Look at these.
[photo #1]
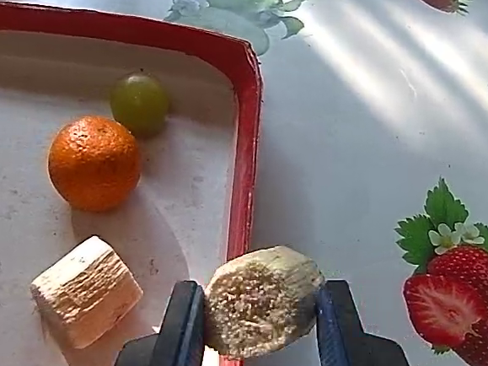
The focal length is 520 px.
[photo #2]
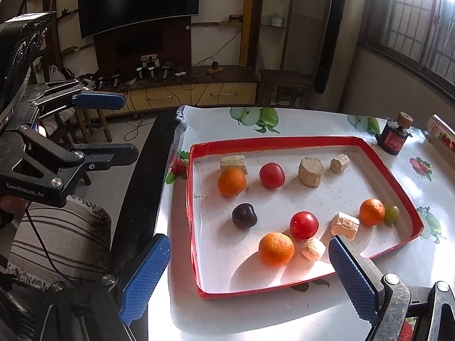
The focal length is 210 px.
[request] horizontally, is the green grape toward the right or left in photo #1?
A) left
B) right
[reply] A) left
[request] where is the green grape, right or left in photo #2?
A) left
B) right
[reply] B) right
